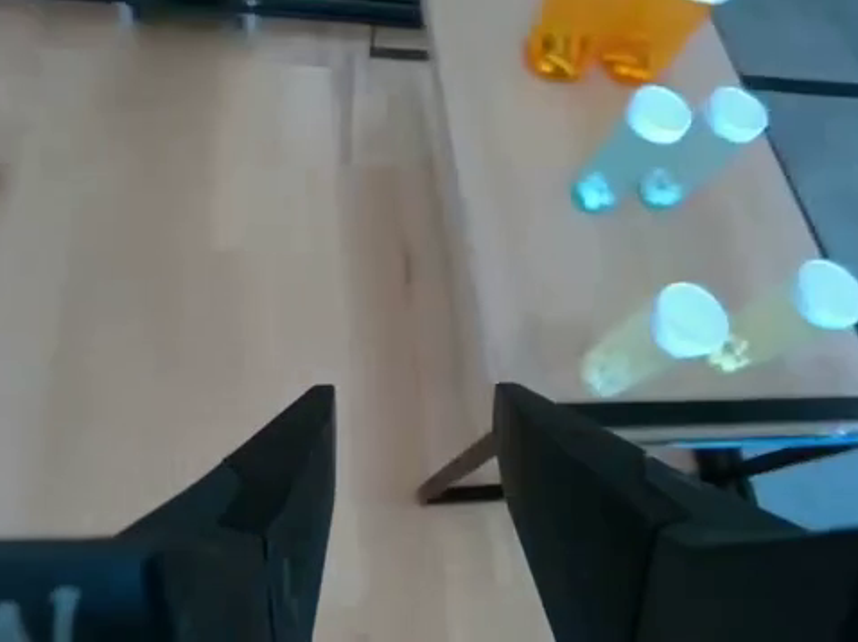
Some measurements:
You point straight at the white round cap @ [659, 113] after moving 11.7 centimetres to the right and 5.1 centimetres up.
The along-axis distance from the fingertips to the yellowish bottle @ [675, 330] works out to 9.4 centimetres.
With respect to the gripper tips, the lateral displacement of the yellowish bottle @ [675, 330] is 9.8 centimetres to the right.
Along the tool axis, the white round cap @ [659, 113] sits beyond the tool tip by 17.2 centimetres.
